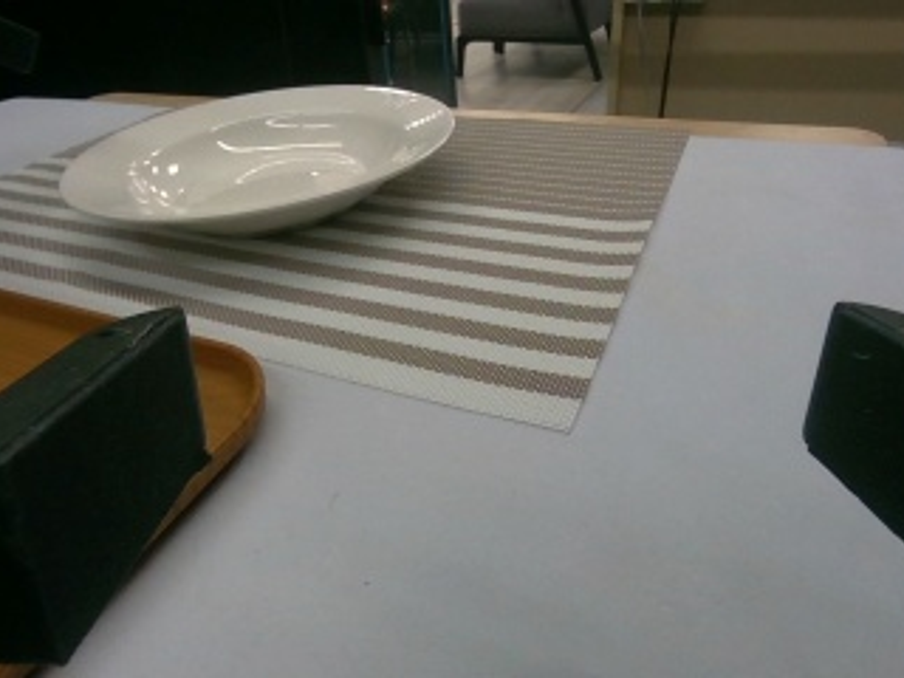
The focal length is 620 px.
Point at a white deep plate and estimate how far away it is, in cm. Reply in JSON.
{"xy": [241, 165], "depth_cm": 39.2}
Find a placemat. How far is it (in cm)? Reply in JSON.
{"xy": [442, 298], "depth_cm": 26.2}
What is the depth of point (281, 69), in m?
1.372
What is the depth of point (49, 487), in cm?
6.2
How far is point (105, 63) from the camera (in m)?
1.039
